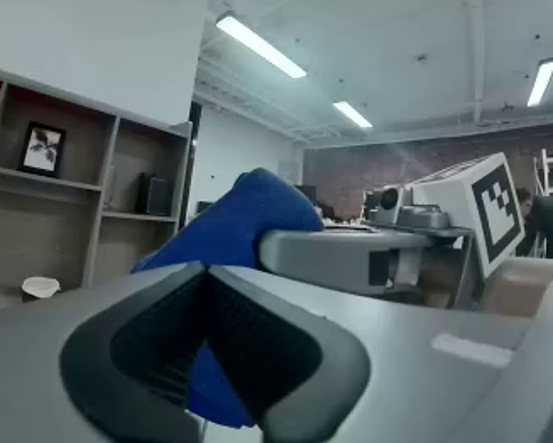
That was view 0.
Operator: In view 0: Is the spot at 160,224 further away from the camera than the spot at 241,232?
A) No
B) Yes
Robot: B) Yes
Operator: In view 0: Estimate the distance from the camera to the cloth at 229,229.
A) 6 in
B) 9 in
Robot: A) 6 in
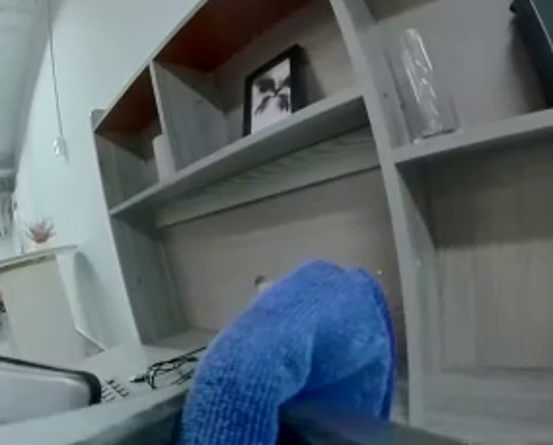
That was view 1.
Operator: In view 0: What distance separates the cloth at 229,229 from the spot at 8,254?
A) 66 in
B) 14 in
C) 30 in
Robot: C) 30 in
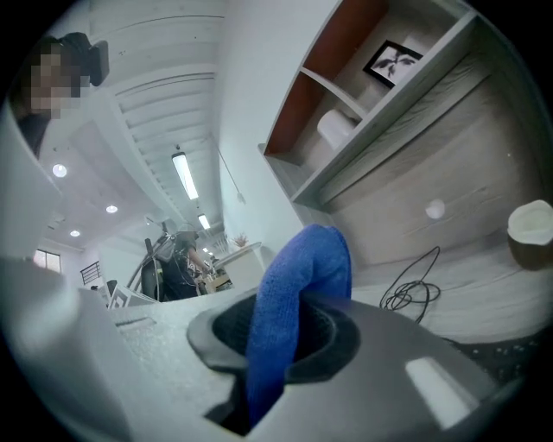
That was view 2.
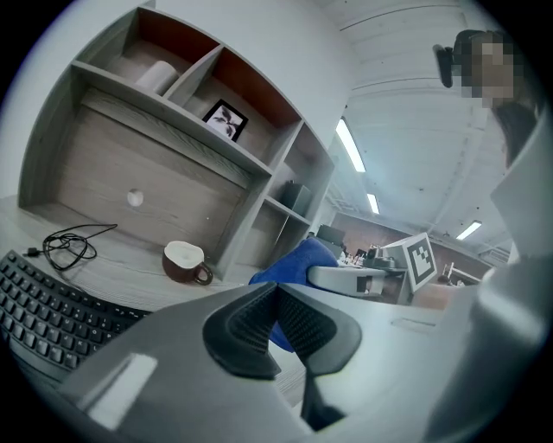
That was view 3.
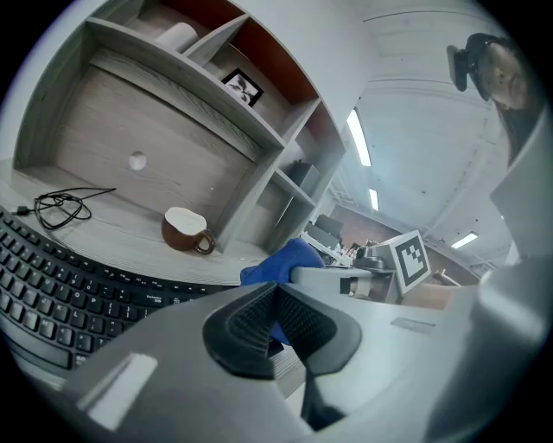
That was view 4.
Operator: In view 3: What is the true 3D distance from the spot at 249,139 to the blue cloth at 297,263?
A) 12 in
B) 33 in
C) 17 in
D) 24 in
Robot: C) 17 in
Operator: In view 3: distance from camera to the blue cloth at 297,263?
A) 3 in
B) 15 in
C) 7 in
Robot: C) 7 in
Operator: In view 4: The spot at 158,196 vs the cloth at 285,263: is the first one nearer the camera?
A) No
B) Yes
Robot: A) No
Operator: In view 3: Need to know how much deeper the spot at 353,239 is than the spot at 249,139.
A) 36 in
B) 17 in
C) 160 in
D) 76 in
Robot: C) 160 in
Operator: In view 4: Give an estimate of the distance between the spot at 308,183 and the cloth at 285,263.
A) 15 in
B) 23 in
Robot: A) 15 in
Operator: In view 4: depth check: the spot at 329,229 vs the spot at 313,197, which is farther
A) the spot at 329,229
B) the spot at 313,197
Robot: A) the spot at 329,229
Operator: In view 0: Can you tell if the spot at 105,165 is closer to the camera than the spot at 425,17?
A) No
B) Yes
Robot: B) Yes
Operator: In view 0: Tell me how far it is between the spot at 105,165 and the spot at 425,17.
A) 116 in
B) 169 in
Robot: A) 116 in
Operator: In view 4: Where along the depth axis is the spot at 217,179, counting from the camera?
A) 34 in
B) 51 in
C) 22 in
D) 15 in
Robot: D) 15 in
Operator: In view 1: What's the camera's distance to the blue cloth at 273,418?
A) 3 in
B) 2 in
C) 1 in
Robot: A) 3 in
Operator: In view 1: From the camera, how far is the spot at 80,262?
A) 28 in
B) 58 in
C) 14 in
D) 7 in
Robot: B) 58 in
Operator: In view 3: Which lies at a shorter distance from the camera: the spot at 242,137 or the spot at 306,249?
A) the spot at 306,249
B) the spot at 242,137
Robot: A) the spot at 306,249
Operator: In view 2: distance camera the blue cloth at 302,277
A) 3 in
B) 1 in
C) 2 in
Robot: A) 3 in
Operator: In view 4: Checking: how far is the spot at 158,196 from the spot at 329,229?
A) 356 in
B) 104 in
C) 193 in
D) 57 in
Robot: B) 104 in
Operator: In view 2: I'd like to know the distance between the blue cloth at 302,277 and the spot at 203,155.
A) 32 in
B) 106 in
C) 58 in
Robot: B) 106 in
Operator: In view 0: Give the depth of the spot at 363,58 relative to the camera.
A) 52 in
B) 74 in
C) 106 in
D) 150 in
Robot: C) 106 in
